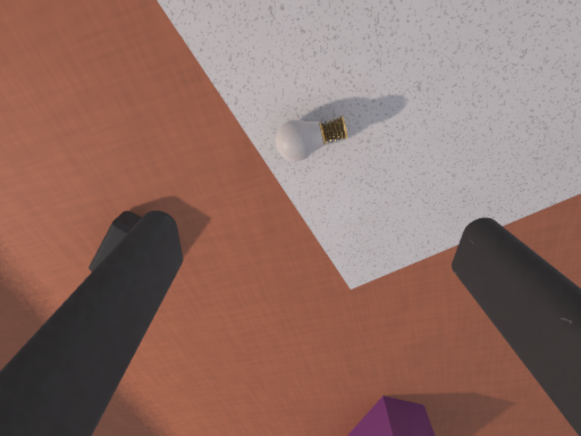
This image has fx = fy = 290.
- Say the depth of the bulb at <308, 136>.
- About 14 cm from the camera.
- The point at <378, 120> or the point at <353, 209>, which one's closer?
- The point at <378, 120>, it seems.
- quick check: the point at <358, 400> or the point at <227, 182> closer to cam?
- The point at <227, 182>, I think.
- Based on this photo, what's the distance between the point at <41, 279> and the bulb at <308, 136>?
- Just about 22 cm.
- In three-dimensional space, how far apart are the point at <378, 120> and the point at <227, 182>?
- Straight line: 9 cm.
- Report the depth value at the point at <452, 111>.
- 15 cm from the camera.
